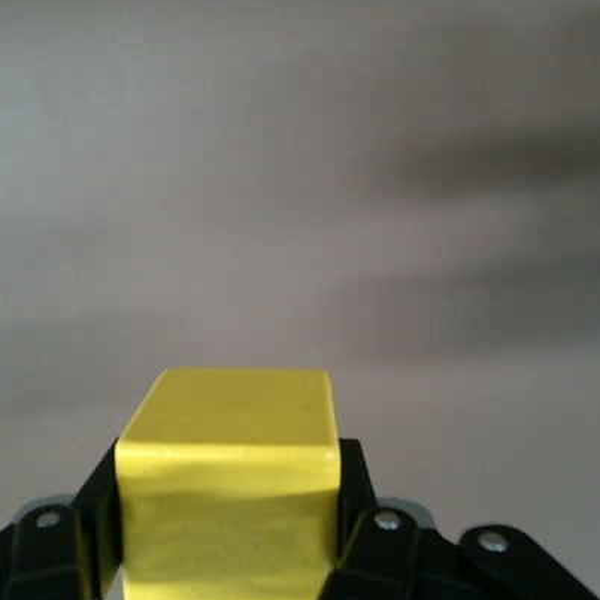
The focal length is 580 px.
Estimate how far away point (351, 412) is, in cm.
36.4
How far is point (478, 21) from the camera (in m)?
0.311
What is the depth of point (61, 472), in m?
0.381
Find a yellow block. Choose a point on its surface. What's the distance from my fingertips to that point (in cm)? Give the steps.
Where the fingertips would meet: pixel (240, 470), depth ≈ 16.4 cm
Yellow block: pixel (230, 452), depth ≈ 12.7 cm
Ahead = object depth − fingertip depth = 12.7 − 16.4 = -3.7 cm
Right of the fingertips ≈ 0.0 cm
Down from the fingertips ≈ -1.7 cm
Distance = √(ahead² + right² + down²) = √((-3.7)² + 0.0² + (-1.7)²) = 4.1 cm
